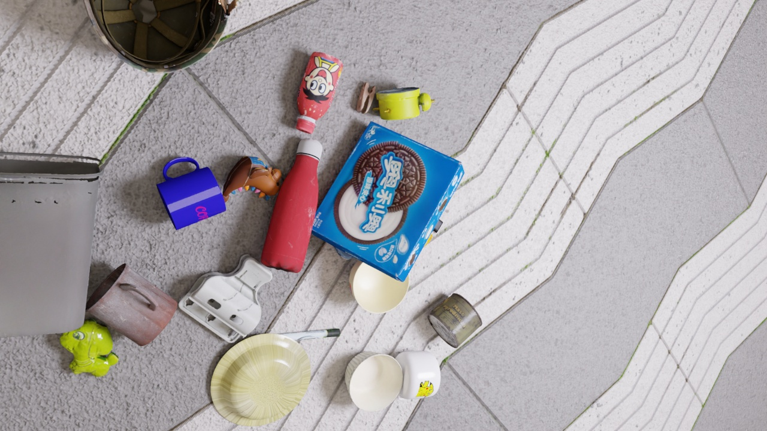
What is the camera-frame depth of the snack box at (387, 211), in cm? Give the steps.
Edge pixels: (415, 140), (357, 259)
True span across the view ~ 24.0 cm
Span in pixels = sqrt((415 - 357)**2 + (259 - 140)**2) = 132 px
Focal length ~ 550 px
Depth = focal length * true span / span in pixels = 550 * 24.0 / 132 = 100.0 cm
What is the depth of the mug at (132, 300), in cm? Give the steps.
Edge pixels: (100, 283), (163, 329)
True span across the view ~ 12.1 cm
Span in pixels = sqrt((163 - 100)**2 + (329 - 283)**2) = 78 px
Depth = focal length * true span / span in pixels = 550 * 12.1 / 78 = 85.3 cm
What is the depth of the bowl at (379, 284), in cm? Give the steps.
Edge pixels: (349, 276), (405, 296)
True span across the view ~ 11.4 cm
Span in pixels = sqrt((405 - 349)**2 + (296 - 276)**2) = 59 px
Depth = focal length * true span / span in pixels = 550 * 11.4 / 59 = 106.3 cm
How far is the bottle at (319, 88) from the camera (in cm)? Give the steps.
Edge pixels: (329, 54), (303, 131)
True span across the view ~ 14.4 cm
Span in pixels = sqrt((329 - 303)**2 + (131 - 54)**2) = 81 px
Depth = focal length * true span / span in pixels = 550 * 14.4 / 81 = 97.8 cm
